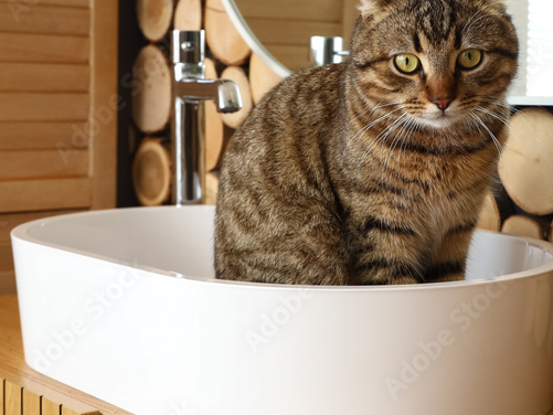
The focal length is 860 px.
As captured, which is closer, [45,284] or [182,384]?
[182,384]

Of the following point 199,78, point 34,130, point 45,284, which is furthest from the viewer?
point 34,130

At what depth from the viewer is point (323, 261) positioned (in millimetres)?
1024

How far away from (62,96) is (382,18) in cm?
98

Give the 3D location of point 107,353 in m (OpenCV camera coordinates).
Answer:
(-0.19, 0.16, 1.01)

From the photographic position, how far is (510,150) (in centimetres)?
119

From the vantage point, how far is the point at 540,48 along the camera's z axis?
1.09 metres

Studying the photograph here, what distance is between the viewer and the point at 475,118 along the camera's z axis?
3.18 ft

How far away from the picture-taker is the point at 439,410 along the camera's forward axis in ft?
2.81

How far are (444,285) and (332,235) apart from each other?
0.22m

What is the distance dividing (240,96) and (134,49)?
490 mm

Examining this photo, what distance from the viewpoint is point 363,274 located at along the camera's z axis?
3.29ft

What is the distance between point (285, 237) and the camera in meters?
1.05

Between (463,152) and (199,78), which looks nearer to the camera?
(463,152)

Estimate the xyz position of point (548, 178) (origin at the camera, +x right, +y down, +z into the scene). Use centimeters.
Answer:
(37, -4, 115)

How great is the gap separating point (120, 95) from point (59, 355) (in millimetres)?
889

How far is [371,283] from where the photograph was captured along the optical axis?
0.99 metres

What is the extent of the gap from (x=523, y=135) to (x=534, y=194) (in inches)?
3.3

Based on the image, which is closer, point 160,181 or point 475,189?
point 475,189

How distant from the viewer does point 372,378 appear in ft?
2.76

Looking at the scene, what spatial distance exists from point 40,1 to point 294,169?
883mm

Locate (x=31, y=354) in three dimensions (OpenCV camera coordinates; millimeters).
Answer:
(-313, 188, 1161)

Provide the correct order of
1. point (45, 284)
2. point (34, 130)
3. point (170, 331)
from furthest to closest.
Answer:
point (34, 130) → point (45, 284) → point (170, 331)
